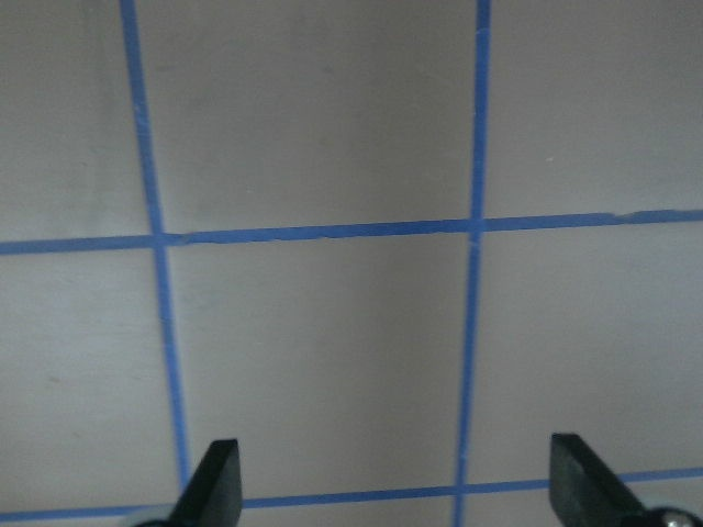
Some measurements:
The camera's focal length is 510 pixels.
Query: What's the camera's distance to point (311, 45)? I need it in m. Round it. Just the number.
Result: 0.35
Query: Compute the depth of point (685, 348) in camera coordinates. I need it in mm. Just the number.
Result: 429
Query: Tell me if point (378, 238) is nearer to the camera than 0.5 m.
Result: Yep
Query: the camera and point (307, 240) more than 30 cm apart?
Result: Yep
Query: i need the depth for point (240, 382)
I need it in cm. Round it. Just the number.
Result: 42
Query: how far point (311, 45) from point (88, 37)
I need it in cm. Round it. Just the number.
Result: 15
